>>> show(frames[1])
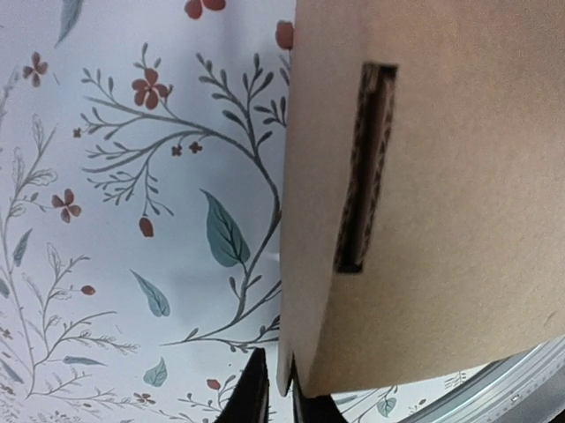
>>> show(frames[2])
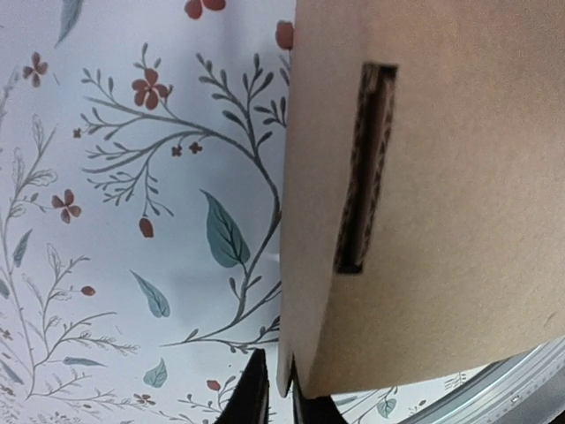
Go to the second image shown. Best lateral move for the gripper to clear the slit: left.
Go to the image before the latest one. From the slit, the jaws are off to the left as seen in the photo.
